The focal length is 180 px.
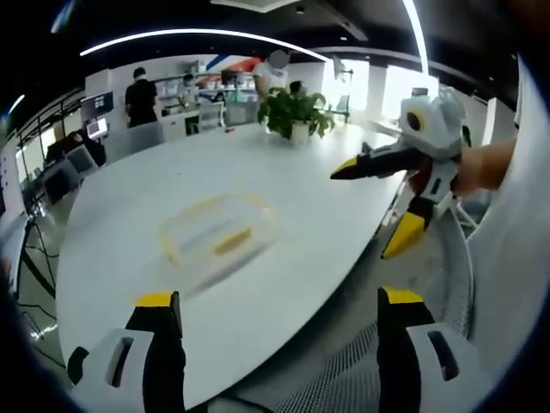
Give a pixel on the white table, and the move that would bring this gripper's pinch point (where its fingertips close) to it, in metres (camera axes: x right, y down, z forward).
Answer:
[129,215], offset (-0.401, -0.027, 0.241)

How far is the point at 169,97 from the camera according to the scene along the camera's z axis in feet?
11.37

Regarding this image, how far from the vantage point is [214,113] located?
2.62m

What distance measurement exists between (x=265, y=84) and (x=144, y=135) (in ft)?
3.84

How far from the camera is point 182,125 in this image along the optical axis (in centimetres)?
236.1

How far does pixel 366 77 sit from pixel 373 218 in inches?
231.22

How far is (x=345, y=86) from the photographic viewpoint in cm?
188.6

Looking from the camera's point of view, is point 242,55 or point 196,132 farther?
point 242,55

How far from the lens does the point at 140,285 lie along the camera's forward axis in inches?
8.81

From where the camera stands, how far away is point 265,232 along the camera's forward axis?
360 millimetres

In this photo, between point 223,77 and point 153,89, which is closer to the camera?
point 153,89

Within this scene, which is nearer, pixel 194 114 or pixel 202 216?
pixel 202 216

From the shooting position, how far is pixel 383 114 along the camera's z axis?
4118 mm

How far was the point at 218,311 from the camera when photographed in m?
0.22

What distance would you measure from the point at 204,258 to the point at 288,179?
351 millimetres

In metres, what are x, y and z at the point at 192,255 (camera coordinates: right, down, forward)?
(-0.158, 0.087, 0.296)

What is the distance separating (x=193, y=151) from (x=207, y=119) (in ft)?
7.59

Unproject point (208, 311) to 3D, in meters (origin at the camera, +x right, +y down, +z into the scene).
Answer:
(-0.103, 0.149, 0.217)
